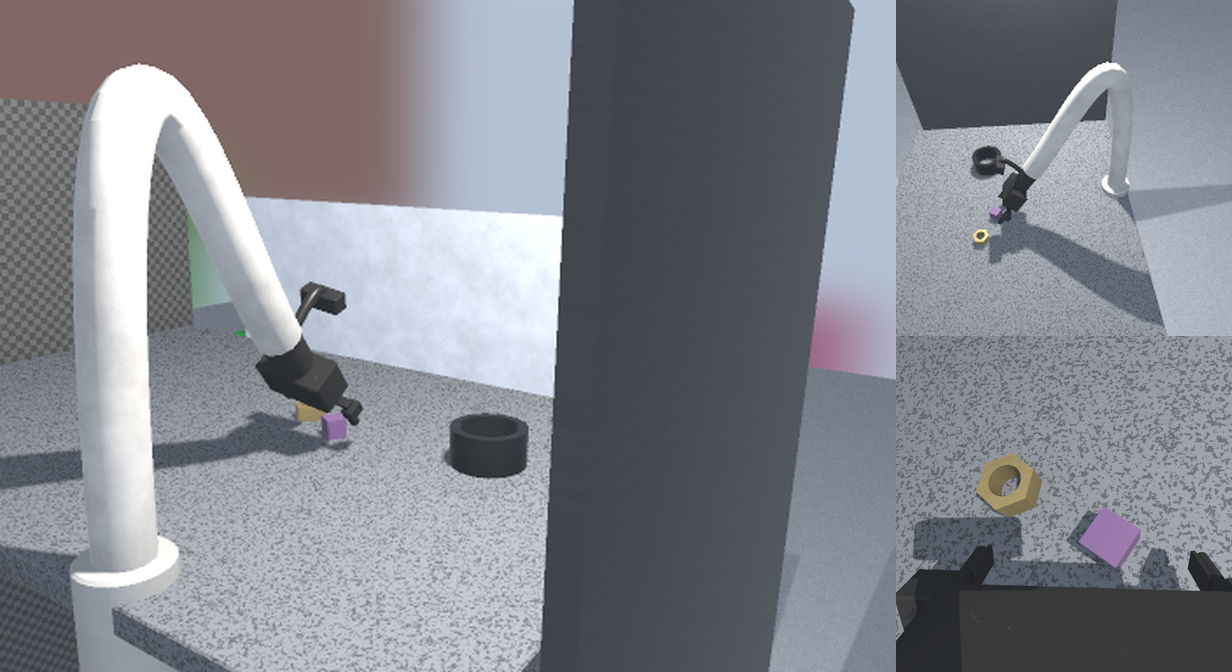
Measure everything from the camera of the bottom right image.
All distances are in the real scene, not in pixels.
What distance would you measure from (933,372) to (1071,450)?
17.8 cm

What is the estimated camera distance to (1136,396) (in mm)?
215

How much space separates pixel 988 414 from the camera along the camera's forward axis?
0.246 metres

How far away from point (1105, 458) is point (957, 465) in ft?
0.411

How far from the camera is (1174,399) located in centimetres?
20.6

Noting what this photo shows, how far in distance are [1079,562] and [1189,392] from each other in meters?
0.157

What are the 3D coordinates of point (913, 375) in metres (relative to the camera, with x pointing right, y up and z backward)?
(-0.152, 0.131, -0.286)

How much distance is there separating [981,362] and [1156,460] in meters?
0.198

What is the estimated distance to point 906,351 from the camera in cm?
30.1

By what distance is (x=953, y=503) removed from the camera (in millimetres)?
224

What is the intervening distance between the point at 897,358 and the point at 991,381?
0.123 metres

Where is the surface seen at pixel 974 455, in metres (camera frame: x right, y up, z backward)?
(-0.075, 0.041, -0.234)

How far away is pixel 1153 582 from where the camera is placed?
167 millimetres

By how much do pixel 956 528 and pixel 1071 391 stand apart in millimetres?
148

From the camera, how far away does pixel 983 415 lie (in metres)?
0.247

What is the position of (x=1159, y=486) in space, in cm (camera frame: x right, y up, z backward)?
(6.8, 1.3, -18.6)

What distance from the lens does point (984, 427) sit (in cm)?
24.2

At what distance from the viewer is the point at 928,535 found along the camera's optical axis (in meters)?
0.219
